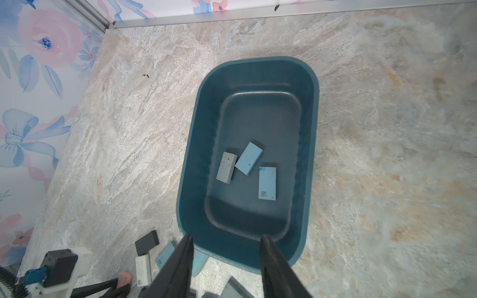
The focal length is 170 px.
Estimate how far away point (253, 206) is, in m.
0.254
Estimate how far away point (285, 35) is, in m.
0.292
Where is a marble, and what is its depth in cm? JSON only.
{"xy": [391, 238], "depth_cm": 19.6}
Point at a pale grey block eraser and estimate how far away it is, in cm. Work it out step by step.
Pixel: (227, 163)
Edges: (222, 181), (230, 153)
Span in the image = √((230 - 222)² + (181 - 153)²) = 29 px
True span ≈ 4.4 cm
Depth = focal length · true span / span in the image = 170 · 4.4 / 29 = 25.8 cm
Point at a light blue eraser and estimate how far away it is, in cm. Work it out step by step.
Pixel: (252, 152)
Edges: (241, 171), (256, 146)
Span in the image = √((256 - 241)² + (171 - 146)²) = 29 px
True span ≈ 4.4 cm
Depth = focal length · true span / span in the image = 170 · 4.4 / 29 = 25.8 cm
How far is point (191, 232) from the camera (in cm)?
22.9
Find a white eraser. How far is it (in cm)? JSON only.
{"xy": [143, 268], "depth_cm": 29.5}
